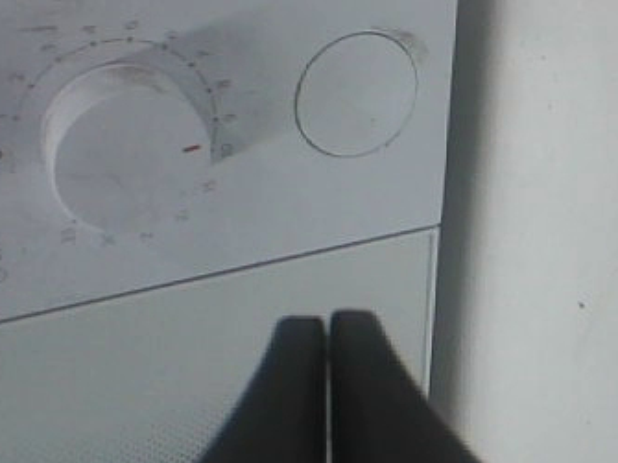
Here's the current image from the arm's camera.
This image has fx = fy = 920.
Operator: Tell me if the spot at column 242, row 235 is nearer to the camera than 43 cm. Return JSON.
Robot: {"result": true}
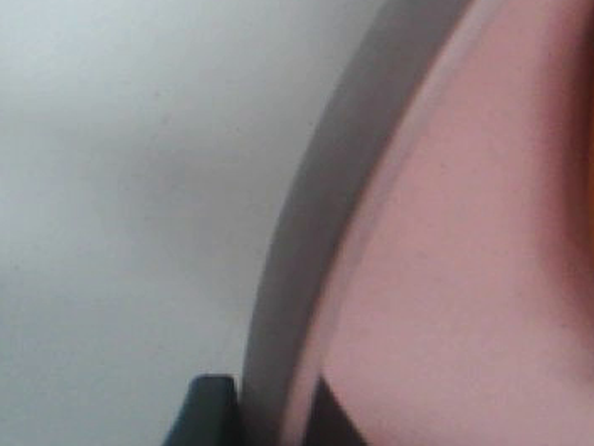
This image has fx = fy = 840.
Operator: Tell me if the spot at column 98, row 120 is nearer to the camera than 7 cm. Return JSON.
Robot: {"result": false}
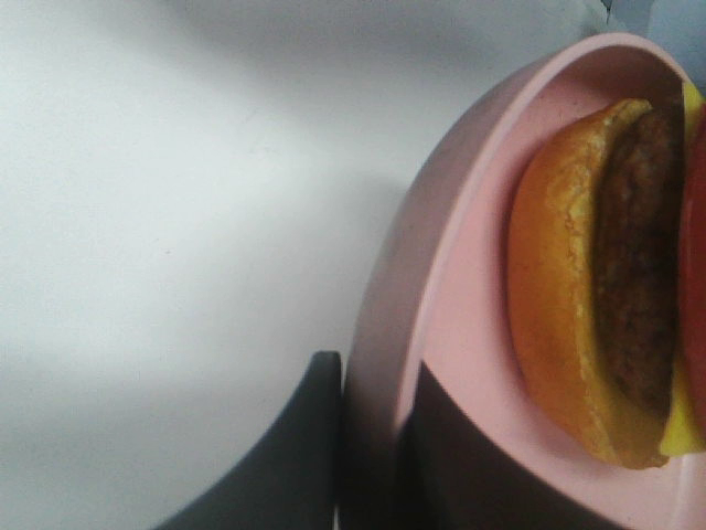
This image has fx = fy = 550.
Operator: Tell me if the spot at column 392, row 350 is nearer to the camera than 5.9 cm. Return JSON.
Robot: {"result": false}
